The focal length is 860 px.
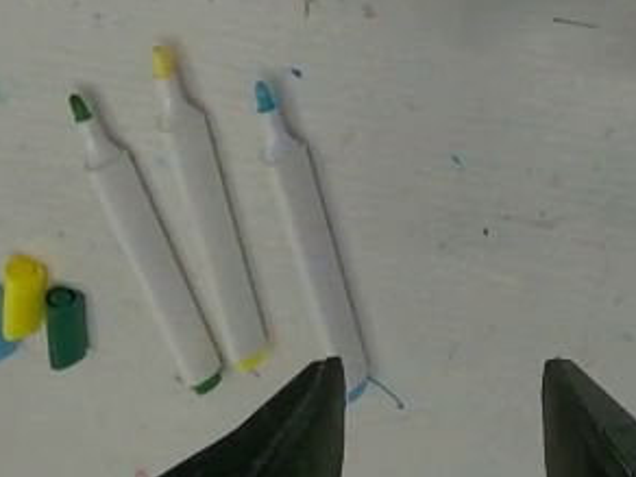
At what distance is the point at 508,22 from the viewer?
19.0cm

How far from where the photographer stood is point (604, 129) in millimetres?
198

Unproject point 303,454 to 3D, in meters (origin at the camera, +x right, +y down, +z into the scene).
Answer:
(-0.001, 0.027, 0.109)

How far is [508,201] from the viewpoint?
0.724 ft

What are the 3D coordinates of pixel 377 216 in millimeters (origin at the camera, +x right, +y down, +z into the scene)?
(17, -6, 239)

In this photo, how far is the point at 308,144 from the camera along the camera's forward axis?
0.231 m

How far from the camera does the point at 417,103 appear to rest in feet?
0.695

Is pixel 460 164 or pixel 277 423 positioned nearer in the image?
pixel 277 423

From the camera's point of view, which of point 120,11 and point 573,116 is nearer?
point 573,116

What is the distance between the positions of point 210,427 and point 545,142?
0.595 ft

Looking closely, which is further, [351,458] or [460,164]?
[351,458]

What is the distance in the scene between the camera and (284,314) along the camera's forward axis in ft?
0.907

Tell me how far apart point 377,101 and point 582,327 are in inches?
3.51

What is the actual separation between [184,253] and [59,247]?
4.5cm

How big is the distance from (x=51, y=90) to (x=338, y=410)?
0.495ft

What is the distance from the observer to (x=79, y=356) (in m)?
0.317

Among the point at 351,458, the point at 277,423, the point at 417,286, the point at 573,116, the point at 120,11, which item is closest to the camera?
the point at 277,423

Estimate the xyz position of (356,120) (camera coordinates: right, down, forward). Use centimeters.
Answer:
(1.0, -3.0, 22.1)

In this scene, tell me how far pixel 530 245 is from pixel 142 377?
6.28 inches

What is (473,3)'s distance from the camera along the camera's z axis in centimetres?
19.0

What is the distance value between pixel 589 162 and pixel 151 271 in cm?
13.6

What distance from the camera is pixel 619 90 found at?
0.190 m

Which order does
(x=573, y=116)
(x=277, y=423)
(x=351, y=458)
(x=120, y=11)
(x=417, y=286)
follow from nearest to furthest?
(x=277, y=423), (x=573, y=116), (x=120, y=11), (x=417, y=286), (x=351, y=458)
